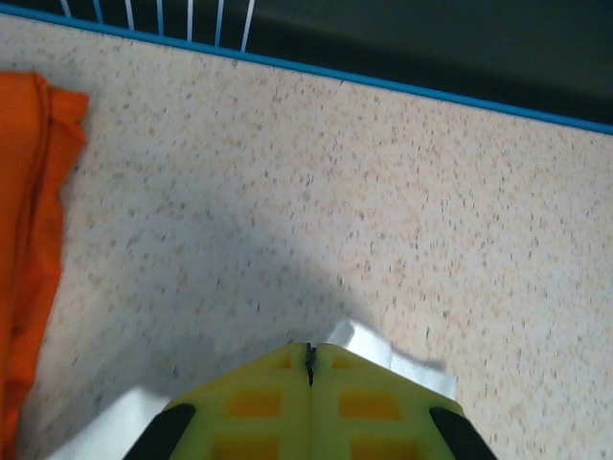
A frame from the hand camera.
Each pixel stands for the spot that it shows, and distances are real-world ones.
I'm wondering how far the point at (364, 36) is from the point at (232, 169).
Approximately 13.8 centimeters.
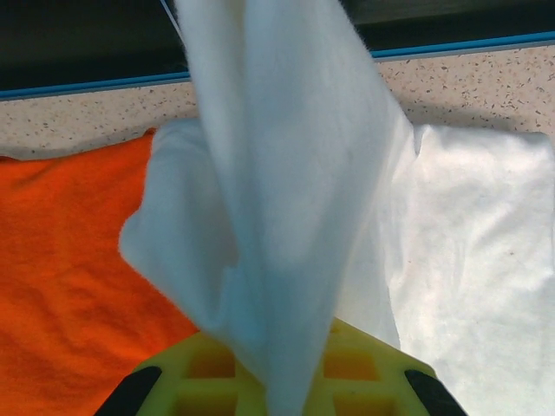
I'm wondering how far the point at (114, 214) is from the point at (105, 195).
Approximately 1.8 centimeters.
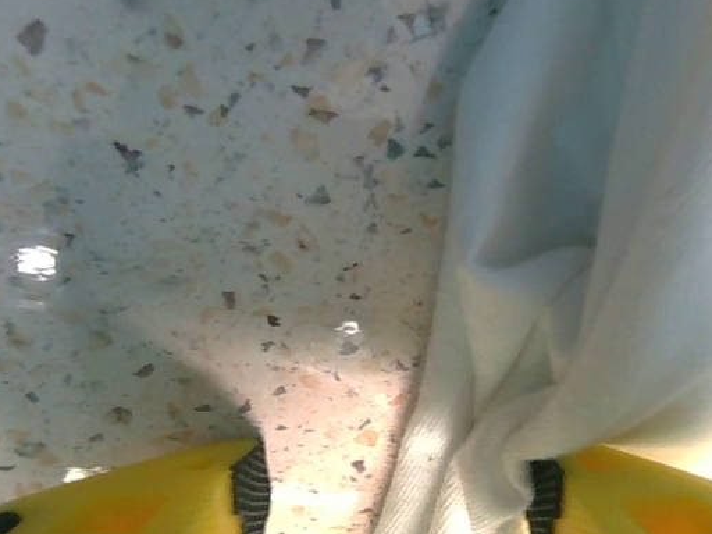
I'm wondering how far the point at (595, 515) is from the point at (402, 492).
Approximately 4.4 centimeters.
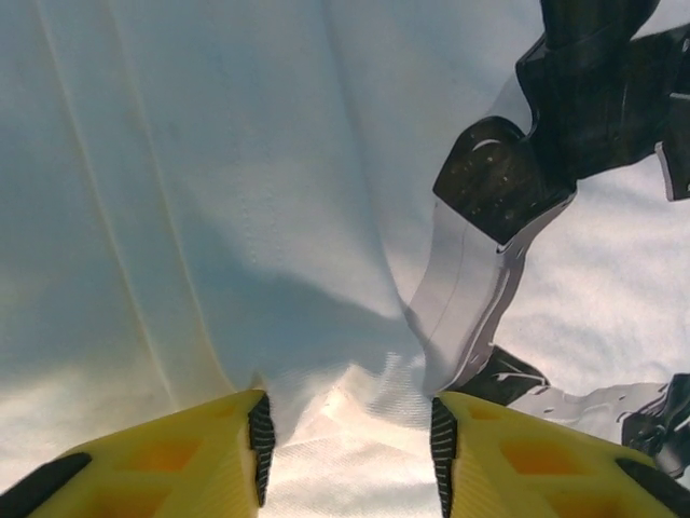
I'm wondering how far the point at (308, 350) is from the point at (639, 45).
Approximately 12.1 centimeters.
